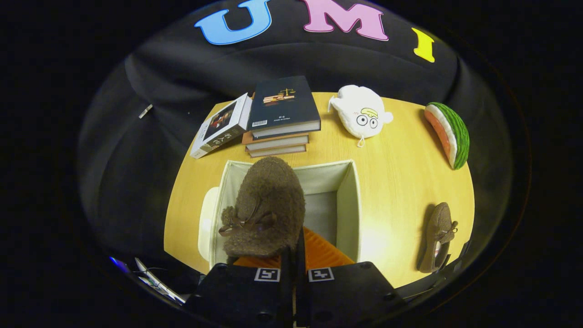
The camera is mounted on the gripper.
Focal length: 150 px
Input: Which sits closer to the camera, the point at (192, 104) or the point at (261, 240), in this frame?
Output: the point at (261, 240)
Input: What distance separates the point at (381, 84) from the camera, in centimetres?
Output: 51.9 centimetres
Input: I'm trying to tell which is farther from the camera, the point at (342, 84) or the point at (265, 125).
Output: the point at (342, 84)
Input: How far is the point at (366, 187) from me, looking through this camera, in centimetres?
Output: 34.2 centimetres
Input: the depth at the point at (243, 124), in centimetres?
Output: 35.7 centimetres
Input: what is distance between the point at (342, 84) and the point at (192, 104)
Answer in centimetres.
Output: 78.7 centimetres
